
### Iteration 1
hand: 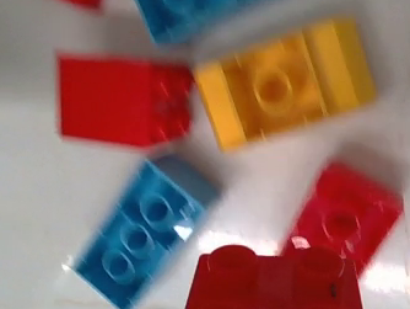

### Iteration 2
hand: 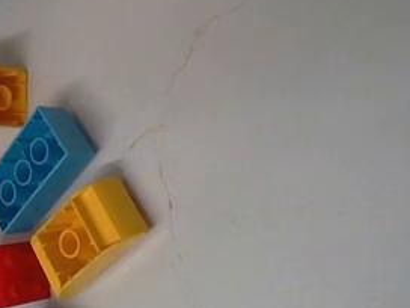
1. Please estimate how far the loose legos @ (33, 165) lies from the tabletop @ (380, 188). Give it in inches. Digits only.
6.2
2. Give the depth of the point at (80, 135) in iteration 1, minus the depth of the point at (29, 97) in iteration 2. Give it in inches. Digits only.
-5.0
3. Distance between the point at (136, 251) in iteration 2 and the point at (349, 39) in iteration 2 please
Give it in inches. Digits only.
5.1
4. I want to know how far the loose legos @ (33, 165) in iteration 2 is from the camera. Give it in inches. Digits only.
11.2
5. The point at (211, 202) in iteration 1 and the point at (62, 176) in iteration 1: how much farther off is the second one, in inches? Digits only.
1.8
